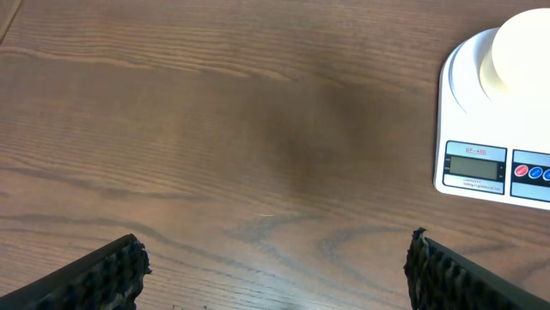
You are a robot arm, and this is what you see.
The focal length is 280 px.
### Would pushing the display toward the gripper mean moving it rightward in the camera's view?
no

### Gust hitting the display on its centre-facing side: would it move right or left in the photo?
right

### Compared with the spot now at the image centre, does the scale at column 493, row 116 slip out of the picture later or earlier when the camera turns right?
later

